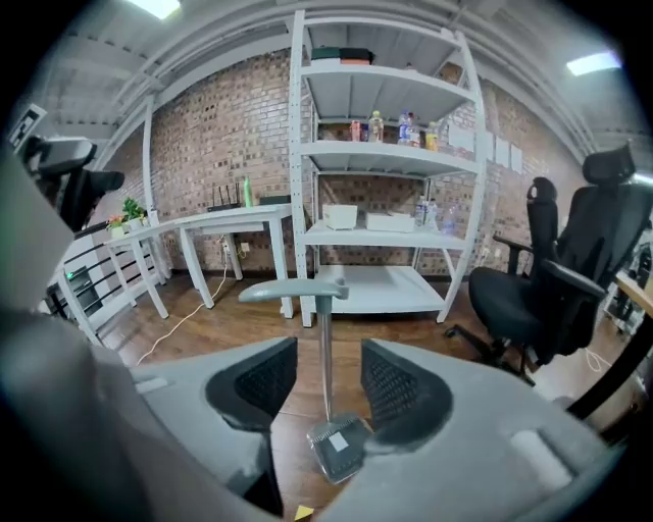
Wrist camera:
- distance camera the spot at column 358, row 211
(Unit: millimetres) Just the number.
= 1371
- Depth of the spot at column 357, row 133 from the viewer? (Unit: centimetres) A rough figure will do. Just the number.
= 67
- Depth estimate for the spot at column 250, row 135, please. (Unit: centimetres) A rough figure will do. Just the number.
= 111
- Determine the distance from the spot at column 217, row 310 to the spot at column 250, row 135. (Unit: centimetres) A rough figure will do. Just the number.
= 161
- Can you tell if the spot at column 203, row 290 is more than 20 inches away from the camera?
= Yes.
